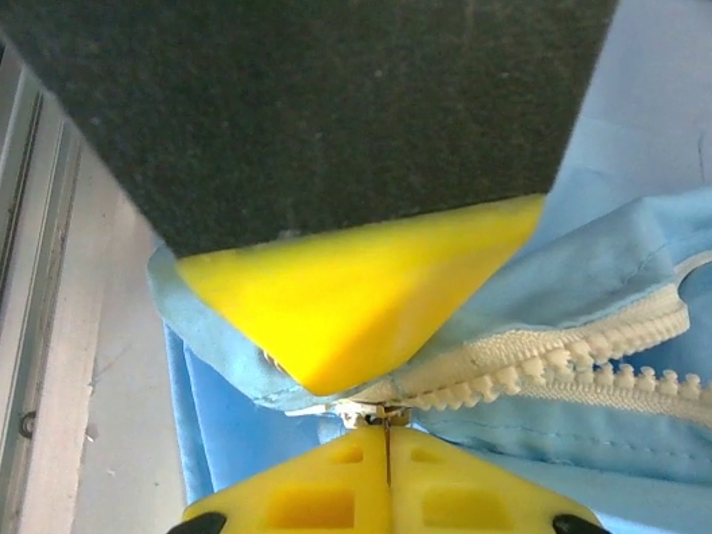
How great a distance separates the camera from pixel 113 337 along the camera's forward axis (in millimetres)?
189

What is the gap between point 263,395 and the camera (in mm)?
83

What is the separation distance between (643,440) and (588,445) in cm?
1.4

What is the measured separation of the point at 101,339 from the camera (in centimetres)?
18.8

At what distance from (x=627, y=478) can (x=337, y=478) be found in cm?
9.3

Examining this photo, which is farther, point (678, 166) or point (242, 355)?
point (678, 166)

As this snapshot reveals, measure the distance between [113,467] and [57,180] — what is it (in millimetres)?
112

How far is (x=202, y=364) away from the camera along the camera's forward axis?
18.3cm

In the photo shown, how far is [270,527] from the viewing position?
65mm

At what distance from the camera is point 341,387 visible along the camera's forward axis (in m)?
0.080

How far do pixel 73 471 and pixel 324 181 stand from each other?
16.8cm

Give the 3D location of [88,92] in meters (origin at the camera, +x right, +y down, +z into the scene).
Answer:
(-0.019, -0.013, 0.039)

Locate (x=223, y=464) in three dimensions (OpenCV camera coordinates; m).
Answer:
(-0.043, 0.064, 0.172)

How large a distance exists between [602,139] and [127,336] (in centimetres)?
23.1

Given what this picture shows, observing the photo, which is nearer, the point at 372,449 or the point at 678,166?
the point at 372,449

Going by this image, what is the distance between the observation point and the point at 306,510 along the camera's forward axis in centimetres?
7.3

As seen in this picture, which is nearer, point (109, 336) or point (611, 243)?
point (611, 243)

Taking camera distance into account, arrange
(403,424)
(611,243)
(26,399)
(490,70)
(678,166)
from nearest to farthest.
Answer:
(490,70) → (403,424) → (611,243) → (26,399) → (678,166)

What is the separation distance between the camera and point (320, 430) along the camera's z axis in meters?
0.175

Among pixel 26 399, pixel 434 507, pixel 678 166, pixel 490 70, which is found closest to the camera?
pixel 490 70

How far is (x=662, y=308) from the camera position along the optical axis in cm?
10.2

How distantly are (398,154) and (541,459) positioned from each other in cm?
11.9

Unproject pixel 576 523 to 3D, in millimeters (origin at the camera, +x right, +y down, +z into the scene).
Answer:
(26, 30, 61)
